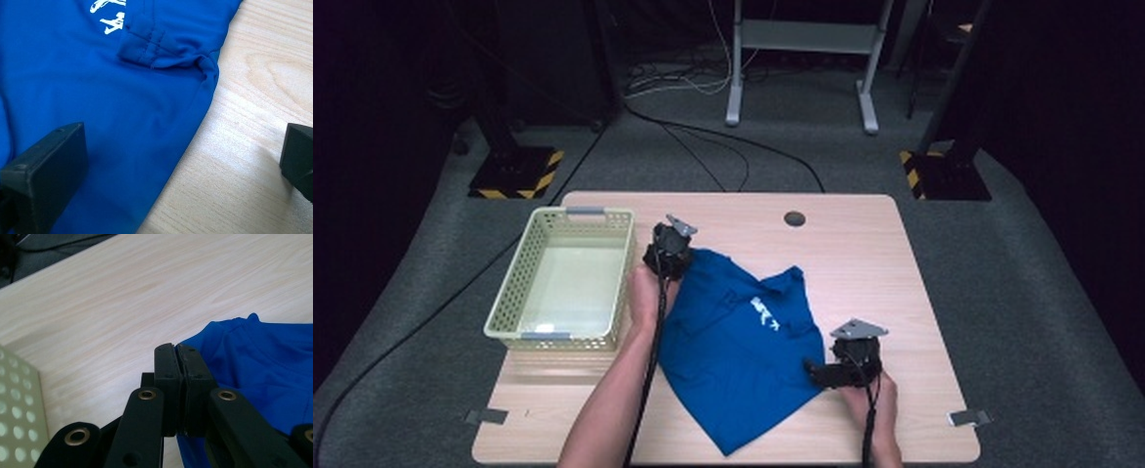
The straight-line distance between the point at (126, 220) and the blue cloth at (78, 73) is 2.9 inches.
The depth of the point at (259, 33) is 5.3 inches.
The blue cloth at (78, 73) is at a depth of 4.2 inches.
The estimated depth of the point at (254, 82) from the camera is 4.6 inches.
